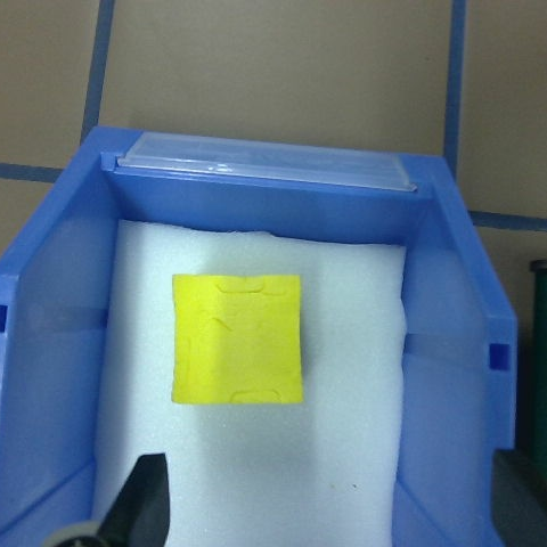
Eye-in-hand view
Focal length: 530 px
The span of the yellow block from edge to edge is 5.7 cm.
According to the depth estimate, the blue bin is 22.1 cm from the camera.
